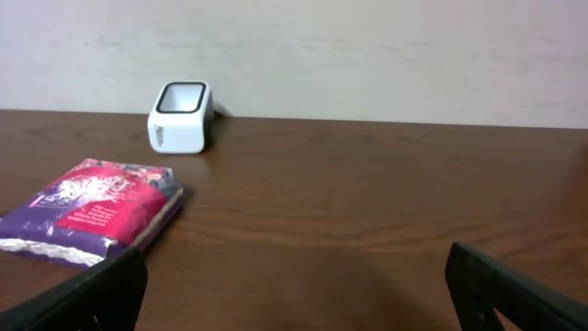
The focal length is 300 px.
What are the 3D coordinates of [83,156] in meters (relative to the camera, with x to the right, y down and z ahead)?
(-0.335, -0.012, 0.476)

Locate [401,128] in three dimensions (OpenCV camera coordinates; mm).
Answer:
(211, -69, 572)

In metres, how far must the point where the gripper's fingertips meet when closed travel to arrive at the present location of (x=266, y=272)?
0.21

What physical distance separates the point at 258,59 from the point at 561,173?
0.53 m

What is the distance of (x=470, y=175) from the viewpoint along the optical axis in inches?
17.21

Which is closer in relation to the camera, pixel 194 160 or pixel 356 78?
pixel 194 160

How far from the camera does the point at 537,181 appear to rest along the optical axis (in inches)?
16.75

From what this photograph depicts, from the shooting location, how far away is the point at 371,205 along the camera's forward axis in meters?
0.38

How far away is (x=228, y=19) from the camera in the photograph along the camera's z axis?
0.52 metres

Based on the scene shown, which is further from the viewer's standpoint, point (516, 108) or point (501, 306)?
point (516, 108)

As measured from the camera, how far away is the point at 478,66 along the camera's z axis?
0.54 m

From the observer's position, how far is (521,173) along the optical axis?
1.457 ft

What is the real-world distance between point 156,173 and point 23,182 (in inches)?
9.35

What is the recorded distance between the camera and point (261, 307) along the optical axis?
0.843ft

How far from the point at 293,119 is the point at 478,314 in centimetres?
53.7

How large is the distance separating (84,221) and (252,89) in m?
0.39

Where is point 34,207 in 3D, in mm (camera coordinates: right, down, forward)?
(-248, 42, 285)

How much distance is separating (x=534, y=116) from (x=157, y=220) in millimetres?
684

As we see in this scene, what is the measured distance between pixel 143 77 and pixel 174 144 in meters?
0.21

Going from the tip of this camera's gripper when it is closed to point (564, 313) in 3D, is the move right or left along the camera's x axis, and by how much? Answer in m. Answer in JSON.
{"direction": "right", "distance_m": 0.055}

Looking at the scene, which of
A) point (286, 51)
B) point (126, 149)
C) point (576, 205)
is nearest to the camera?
point (576, 205)

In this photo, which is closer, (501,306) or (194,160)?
(501,306)

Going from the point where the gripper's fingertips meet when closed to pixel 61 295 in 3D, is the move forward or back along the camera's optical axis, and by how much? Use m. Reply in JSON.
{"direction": "back", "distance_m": 0.030}

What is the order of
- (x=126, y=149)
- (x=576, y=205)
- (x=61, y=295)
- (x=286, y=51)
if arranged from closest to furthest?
(x=61, y=295) → (x=576, y=205) → (x=126, y=149) → (x=286, y=51)

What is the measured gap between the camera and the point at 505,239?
0.33 m

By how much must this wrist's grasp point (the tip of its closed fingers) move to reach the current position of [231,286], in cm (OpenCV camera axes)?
(-5.5, 7.8, 18.0)

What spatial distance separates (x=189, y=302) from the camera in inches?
10.24
